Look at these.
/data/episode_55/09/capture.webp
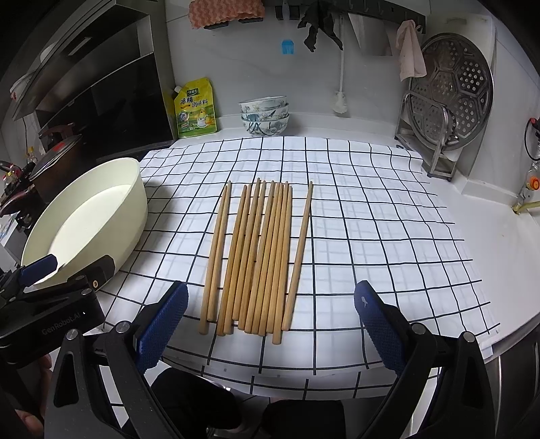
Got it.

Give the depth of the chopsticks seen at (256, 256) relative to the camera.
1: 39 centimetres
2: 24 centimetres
2
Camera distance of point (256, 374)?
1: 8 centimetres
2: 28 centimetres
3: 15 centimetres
3
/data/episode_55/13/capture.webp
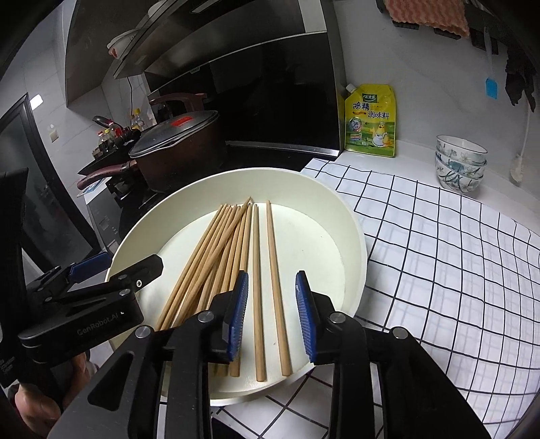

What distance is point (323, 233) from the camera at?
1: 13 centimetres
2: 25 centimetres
2
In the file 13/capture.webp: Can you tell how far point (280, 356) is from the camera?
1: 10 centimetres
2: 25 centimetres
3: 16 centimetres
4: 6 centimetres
3
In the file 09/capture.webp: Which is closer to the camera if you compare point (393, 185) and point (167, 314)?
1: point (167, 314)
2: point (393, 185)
1
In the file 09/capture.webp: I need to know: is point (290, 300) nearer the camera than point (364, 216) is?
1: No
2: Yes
2
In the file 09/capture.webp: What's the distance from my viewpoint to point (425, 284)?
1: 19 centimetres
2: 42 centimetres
1
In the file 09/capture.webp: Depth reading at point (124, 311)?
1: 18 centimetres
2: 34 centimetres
1
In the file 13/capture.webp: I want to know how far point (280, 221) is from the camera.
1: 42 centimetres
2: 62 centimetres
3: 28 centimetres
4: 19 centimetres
3
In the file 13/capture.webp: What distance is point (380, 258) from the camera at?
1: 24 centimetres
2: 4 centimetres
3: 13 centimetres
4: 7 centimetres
1
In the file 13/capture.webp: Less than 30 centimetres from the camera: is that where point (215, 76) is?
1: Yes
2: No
2
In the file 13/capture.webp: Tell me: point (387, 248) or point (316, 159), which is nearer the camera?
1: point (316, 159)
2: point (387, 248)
2
